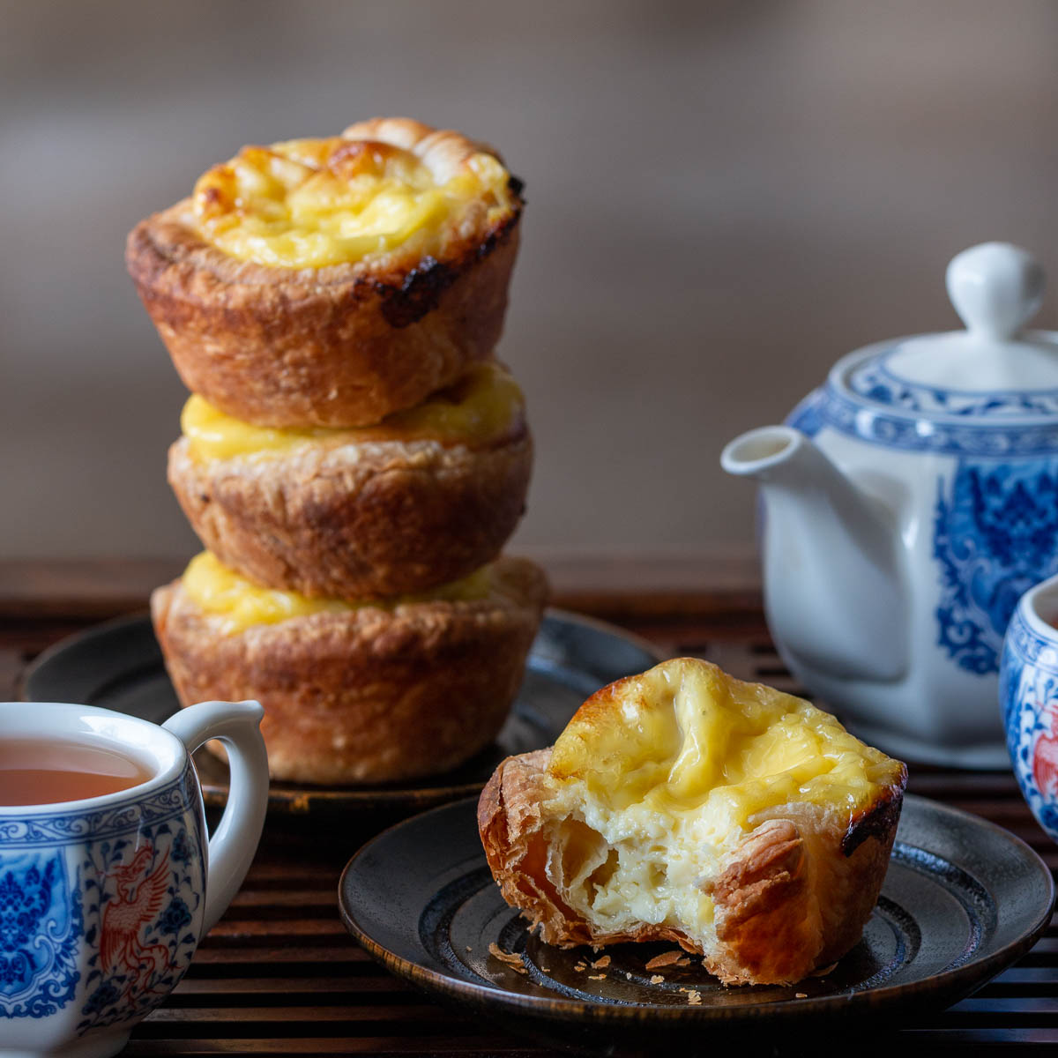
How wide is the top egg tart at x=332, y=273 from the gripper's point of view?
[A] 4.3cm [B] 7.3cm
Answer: B
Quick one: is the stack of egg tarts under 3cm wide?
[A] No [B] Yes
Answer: A
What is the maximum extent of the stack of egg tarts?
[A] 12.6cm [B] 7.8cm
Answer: A
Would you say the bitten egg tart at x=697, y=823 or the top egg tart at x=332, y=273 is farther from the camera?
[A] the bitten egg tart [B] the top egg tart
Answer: B
